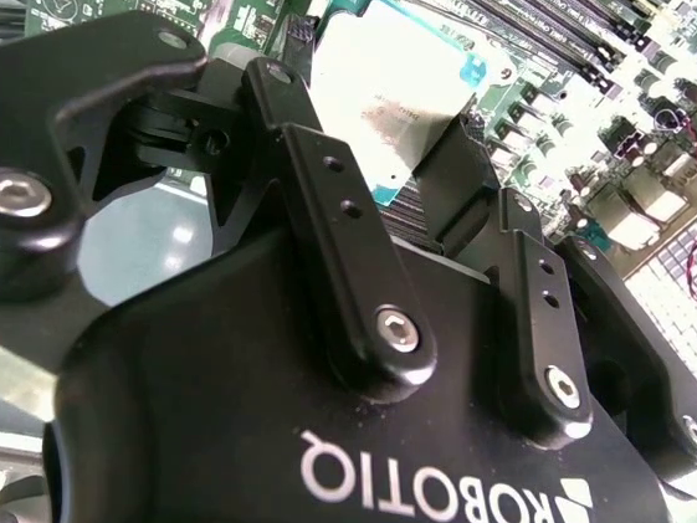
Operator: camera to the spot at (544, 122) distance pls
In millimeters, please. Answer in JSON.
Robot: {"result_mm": 240}
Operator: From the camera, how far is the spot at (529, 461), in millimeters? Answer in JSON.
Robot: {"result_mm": 74}
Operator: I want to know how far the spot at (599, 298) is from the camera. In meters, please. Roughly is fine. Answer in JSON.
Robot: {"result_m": 0.12}
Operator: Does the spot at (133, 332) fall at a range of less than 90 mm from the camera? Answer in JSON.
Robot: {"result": true}
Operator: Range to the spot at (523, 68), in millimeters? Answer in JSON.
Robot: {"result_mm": 223}
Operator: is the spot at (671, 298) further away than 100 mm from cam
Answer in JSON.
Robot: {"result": true}
